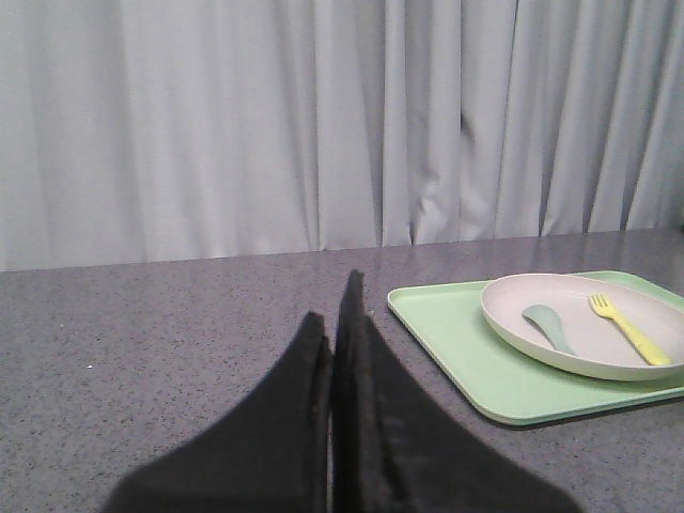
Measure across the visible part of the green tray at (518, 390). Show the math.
Actual size ≈ 25.6 cm
Edges: (388, 303), (615, 409)
Apparent size = √((615 − 388)² + (409 − 303)²) = 251 px
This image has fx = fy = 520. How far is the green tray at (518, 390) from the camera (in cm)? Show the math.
Depth = focal length × actual size / apparent size = 520 × 25.6 / 251 = 53.0 cm
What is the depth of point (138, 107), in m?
0.717
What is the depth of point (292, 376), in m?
0.090
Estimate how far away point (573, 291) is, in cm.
67.3
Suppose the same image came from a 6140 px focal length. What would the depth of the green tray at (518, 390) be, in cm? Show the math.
Depth = focal length × actual size / apparent size = 6140 × 25.6 / 251 = 626.2 cm
